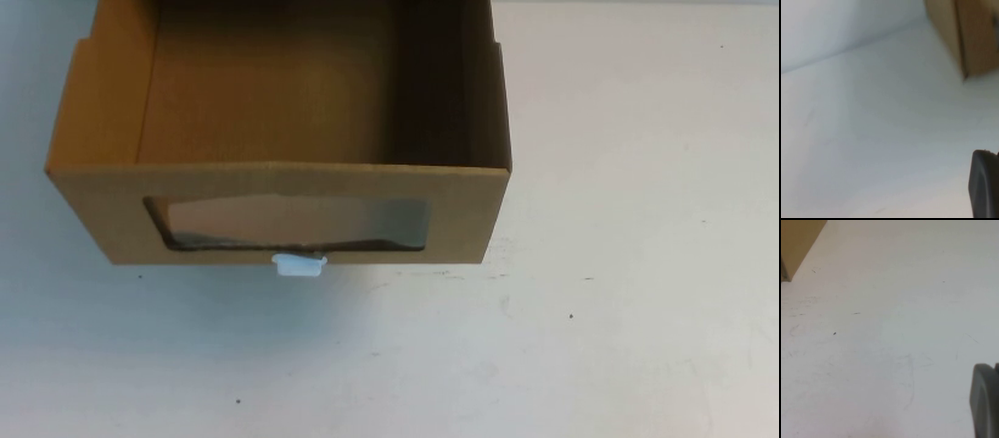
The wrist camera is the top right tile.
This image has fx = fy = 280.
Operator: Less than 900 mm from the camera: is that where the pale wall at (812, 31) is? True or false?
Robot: true
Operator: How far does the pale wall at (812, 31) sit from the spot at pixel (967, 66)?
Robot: 303 mm
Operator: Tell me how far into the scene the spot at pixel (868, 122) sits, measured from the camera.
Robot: 391 mm
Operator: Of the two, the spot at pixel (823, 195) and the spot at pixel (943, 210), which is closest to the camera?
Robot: the spot at pixel (943, 210)
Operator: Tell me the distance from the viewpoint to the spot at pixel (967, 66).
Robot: 369 mm
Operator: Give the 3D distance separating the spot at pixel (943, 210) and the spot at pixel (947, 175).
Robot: 39 mm
